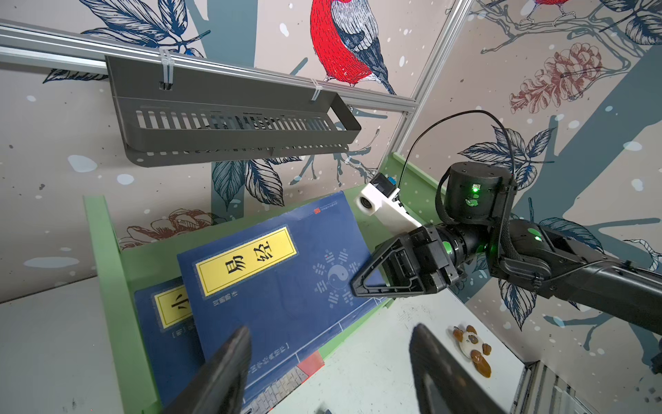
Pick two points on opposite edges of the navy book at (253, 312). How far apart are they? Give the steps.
Physical size ≈ 15.7 cm
Opposite edges: (198, 334), (355, 273)
Size in the image = √((355 − 198)² + (334 − 273)²) = 168 px
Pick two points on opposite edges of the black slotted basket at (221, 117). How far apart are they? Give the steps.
Physical size ≈ 14.5 cm
Opposite edges: (223, 160), (236, 76)
Size in the image = √((236 − 223)² + (160 − 76)²) = 85 px
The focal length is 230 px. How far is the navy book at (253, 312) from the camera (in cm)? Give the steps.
Distance = focal length × physical size / size in the image = 230 × 15.7 / 168 = 21.5 cm
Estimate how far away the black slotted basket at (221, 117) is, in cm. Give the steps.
Distance = focal length × physical size / size in the image = 230 × 14.5 / 85 = 39.2 cm
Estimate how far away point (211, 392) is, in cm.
6.4
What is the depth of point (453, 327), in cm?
67.5
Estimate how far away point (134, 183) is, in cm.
45.2
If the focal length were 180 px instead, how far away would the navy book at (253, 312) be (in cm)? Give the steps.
Distance = focal length × physical size / size in the image = 180 × 15.7 / 168 = 16.8 cm
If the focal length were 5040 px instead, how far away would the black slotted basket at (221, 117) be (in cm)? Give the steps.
Distance = focal length × physical size / size in the image = 5040 × 14.5 / 85 = 859.8 cm
